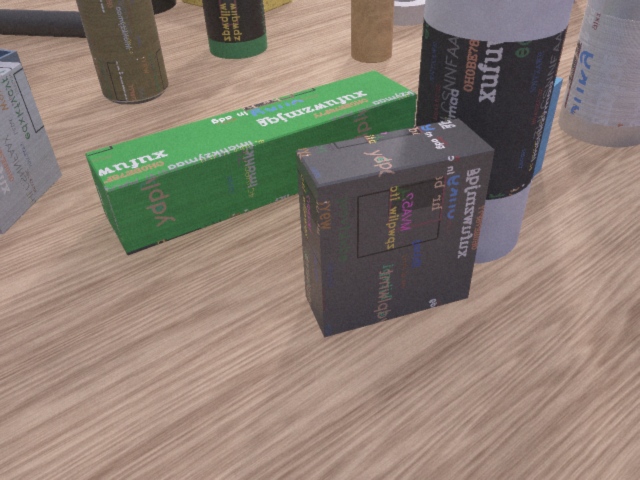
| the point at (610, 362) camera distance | 24.4cm. |
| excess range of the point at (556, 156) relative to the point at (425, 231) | 13.5cm. |
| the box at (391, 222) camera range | 23.1cm. |
